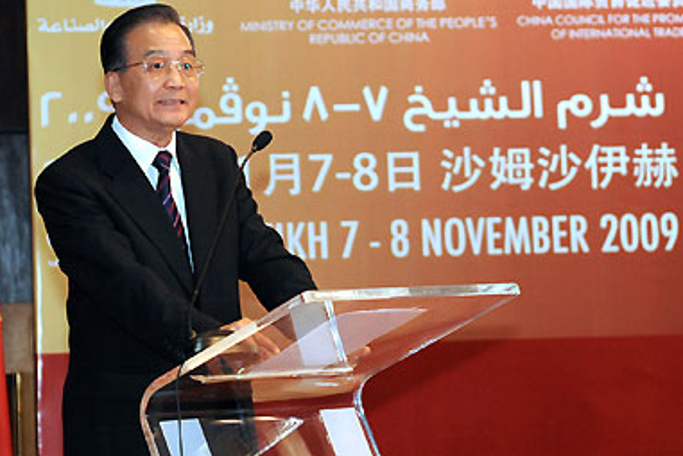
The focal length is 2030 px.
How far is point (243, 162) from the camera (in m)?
3.018
